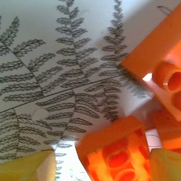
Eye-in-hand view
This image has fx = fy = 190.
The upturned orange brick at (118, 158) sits 1.1 centimetres from the gripper's fingertips.
